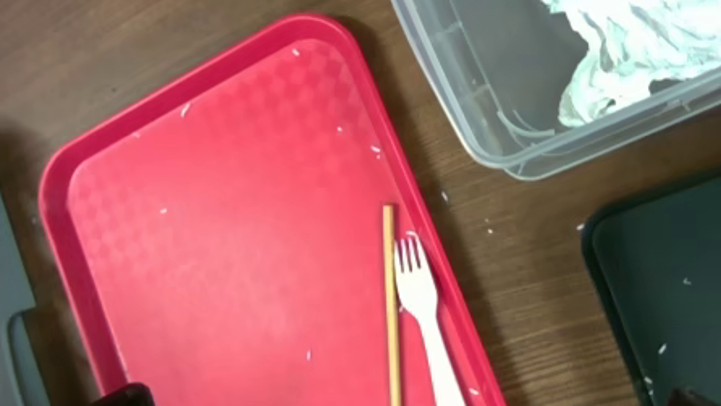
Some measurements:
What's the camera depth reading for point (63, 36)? Approx. 46.9 cm.
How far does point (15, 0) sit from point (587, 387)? Approx. 56.0 cm.
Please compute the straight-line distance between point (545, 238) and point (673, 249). Approx. 7.7 cm.
